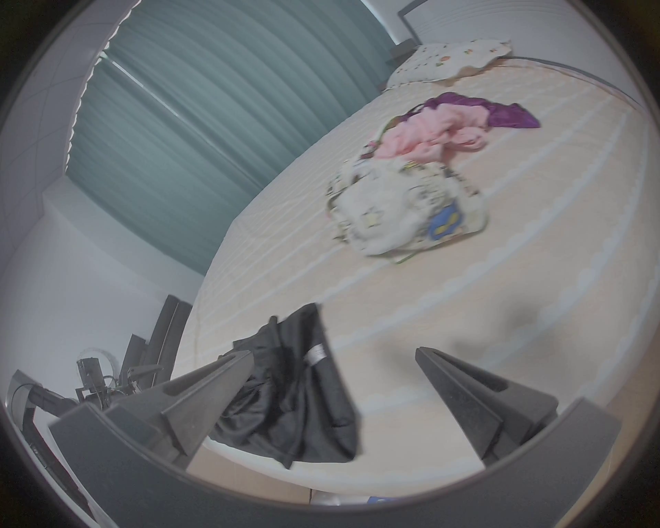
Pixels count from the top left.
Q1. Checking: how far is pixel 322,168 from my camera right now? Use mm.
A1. Roughly 589 millimetres

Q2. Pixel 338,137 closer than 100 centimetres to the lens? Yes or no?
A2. Yes

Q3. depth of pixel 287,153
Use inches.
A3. Roughly 53.0 inches

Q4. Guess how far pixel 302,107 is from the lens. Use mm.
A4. Roughly 1099 millimetres

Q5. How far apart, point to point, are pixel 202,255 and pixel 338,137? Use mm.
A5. Roughly 2136 millimetres

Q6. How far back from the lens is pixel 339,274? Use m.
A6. Roughly 0.268 metres

